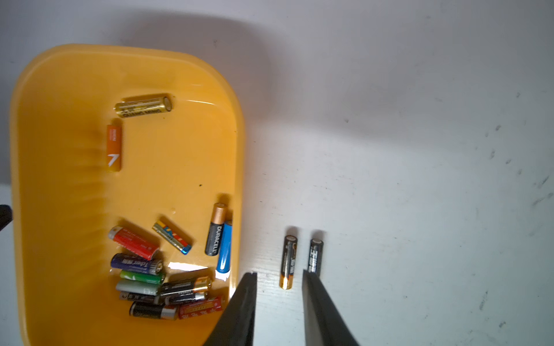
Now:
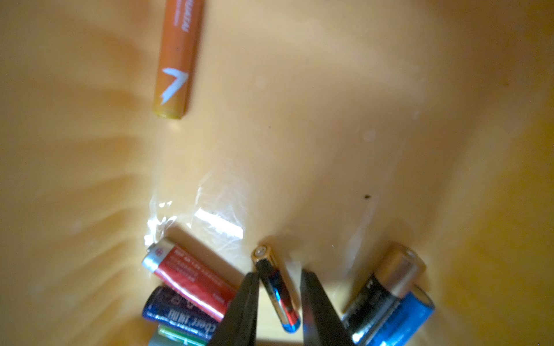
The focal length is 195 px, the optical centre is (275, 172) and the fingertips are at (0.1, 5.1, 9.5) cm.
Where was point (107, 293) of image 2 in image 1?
[92, 256]
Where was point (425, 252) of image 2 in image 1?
[233, 205]
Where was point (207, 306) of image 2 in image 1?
[140, 252]
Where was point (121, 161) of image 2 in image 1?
[95, 192]
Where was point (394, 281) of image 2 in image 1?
[214, 218]
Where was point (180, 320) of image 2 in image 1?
[128, 263]
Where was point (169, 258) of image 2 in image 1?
[119, 232]
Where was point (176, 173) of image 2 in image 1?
[120, 194]
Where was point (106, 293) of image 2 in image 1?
[92, 256]
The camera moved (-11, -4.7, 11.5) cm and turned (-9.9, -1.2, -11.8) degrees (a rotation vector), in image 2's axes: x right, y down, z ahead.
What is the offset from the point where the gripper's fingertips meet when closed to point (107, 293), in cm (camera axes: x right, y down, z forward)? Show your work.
Match in image 1: (92, 256)
Lens distortion: small
With the camera's turn undone = (92, 256) rotated by (9.9, 1.2, 11.8) degrees = (97, 182)
Shift in y = 182 - 293 = -111 px
Pixels from centre = 182 - 172 = 10 px
Depth = (focal length * move down - pixels from centre * move ahead) / shift = (195 * (-4.7) - 10 * 11.5) / (-111) = (-916.5 - 115) / (-111) = -1031.5 / (-111) = 9.3 cm
Right of the camera ~ -8.1 cm
Down from the camera ~ 5.4 cm
From the fingertips = (right, down, depth) - fingertips = (-8.1, 5.4, 9.3) - (0.1, 5.1, 9.5) = (-8.2, 0.3, -0.2) cm
Between the fingers? no
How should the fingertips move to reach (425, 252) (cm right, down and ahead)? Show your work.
Match in image 1: (233, 205)
Lens distortion: small
With the camera's turn undone = (233, 205) rotated by (9.9, 1.2, 11.8) degrees = (235, 162)
Shift in x = 235 - 425 = -190 px
Pixels from centre = 235 - 275 = -40 px
Depth = (focal length * move right - pixels from centre * move ahead) / shift = (195 * (-11) - (-40) * 11.5) / (-190) = (-2145 - (-460)) / (-190) = -1685 / (-190) = 8.9 cm
Right of the camera ~ 6.8 cm
Down from the camera ~ 3.4 cm
From the fingertips = (right, down, depth) - fingertips = (6.8, 3.4, 8.9) - (0.1, 5.1, 9.5) = (6.7, -1.7, -0.6) cm
Between the fingers? no
